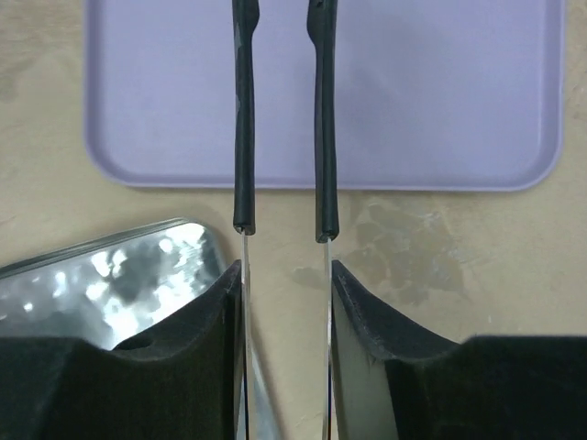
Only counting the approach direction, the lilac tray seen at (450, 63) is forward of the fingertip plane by 7 inches.
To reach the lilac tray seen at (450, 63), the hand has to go right.
